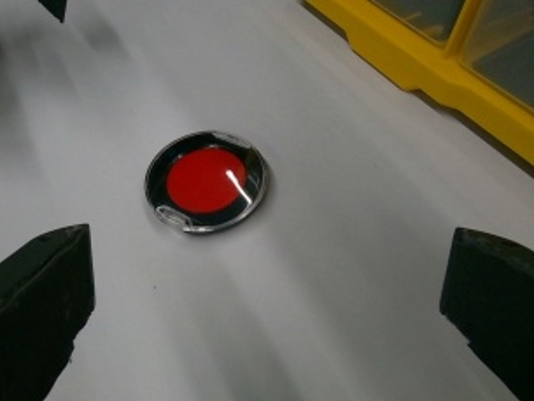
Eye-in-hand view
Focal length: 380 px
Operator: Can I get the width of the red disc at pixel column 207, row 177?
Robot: Approx. 3.9 cm
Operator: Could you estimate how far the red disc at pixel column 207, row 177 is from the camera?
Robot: Approx. 19.2 cm
